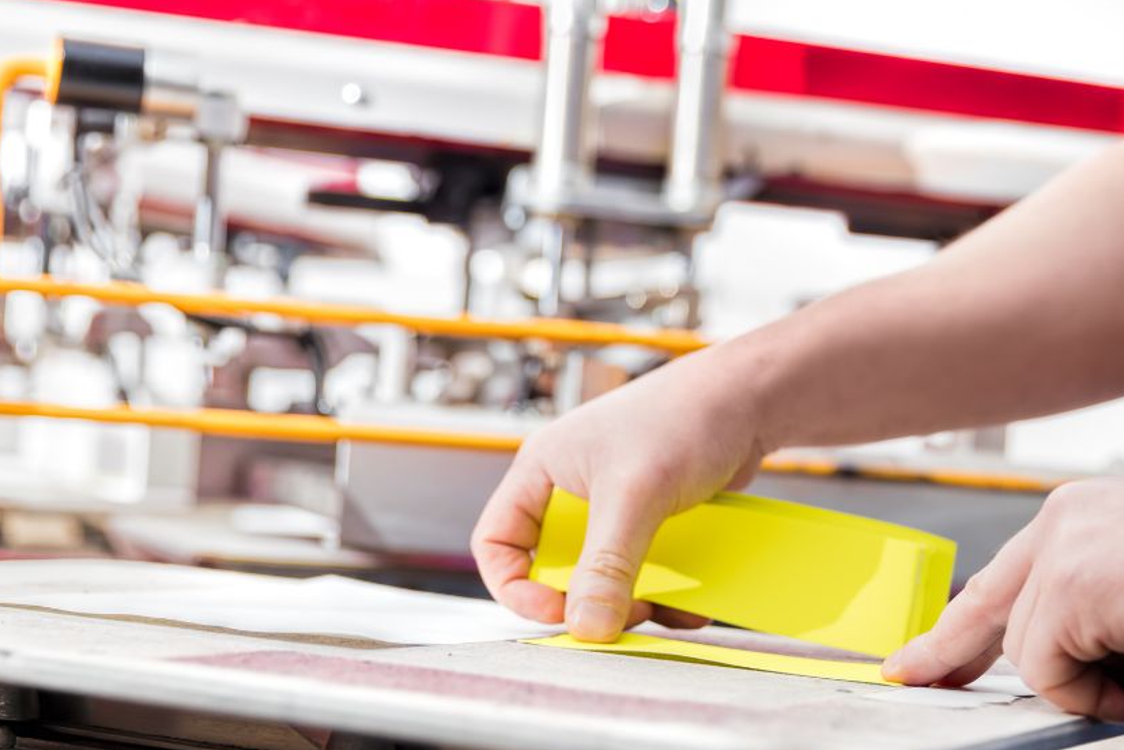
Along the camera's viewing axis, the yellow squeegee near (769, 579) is 107.0 cm out.
